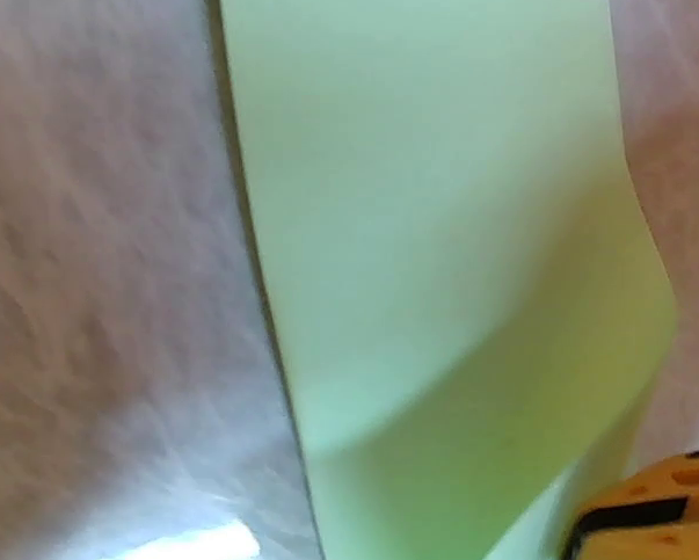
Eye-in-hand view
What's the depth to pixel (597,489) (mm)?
Roughly 163 mm from the viewpoint.
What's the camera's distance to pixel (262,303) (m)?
It's roughly 0.124 m from the lens.
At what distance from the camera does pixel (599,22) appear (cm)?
16.5 cm from the camera.
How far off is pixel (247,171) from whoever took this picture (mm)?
Depth: 119 mm.
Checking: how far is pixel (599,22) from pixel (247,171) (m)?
Straight line: 0.095 m.
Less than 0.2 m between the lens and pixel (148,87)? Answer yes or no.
Yes
